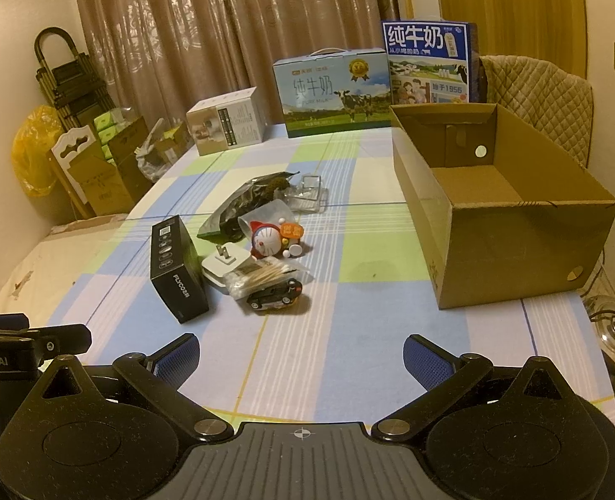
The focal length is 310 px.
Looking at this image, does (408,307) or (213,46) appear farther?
(213,46)

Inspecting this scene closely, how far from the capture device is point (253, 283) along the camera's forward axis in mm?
352

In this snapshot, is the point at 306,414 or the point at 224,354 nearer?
the point at 306,414

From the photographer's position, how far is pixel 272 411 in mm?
260

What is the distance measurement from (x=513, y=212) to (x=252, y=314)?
11.59 inches

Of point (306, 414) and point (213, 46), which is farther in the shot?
point (213, 46)

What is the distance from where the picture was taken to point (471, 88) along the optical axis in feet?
1.902

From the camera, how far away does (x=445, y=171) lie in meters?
0.531

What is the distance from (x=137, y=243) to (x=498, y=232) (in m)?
0.570

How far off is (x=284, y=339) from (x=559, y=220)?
0.305m

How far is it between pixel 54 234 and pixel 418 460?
1.912 metres

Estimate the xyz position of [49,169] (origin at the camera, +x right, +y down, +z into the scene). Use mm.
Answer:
(-1321, -432, 1172)

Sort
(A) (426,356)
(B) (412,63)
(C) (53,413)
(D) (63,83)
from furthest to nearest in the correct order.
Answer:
(D) (63,83), (B) (412,63), (A) (426,356), (C) (53,413)

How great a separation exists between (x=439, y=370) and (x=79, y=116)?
2135 mm

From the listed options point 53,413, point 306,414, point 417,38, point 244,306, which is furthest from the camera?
point 417,38

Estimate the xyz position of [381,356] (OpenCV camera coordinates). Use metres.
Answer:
(0.072, 0.102, 0.287)

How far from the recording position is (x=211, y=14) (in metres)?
1.272

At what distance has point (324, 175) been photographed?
0.592 m

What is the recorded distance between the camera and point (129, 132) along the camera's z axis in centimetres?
123.8

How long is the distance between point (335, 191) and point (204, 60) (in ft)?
4.836

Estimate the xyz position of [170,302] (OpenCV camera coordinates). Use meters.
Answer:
(-0.159, 0.061, 0.340)

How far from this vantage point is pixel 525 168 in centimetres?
40.5

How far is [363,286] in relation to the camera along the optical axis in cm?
36.3
